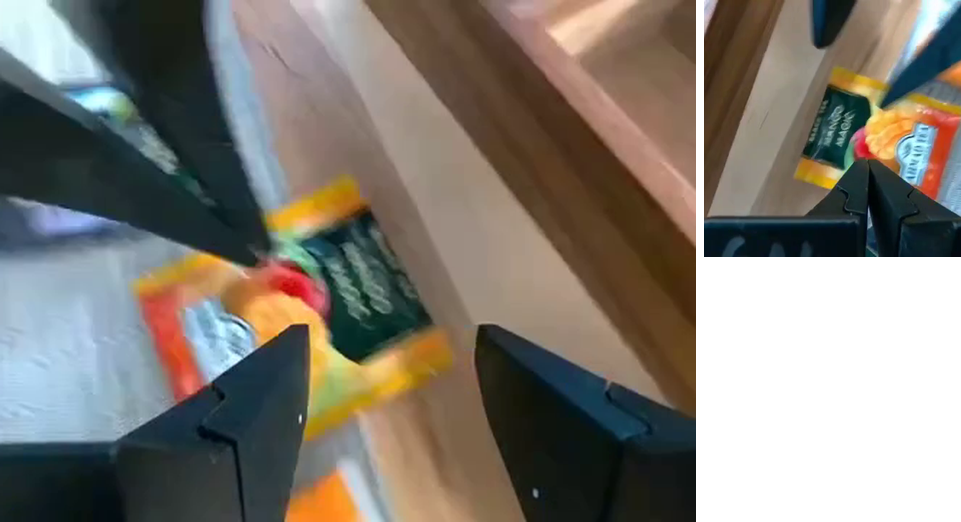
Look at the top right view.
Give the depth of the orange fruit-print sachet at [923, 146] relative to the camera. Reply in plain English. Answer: That's 12.2 cm.
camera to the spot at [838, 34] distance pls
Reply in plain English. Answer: The depth is 11.4 cm.
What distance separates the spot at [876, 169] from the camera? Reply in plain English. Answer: Depth: 9.1 cm.
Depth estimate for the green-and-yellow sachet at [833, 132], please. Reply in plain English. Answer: Approximately 13.1 cm.
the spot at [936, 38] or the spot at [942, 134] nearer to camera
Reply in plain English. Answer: The spot at [936, 38], I think.
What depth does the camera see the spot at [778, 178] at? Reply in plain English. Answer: Roughly 13.4 cm.
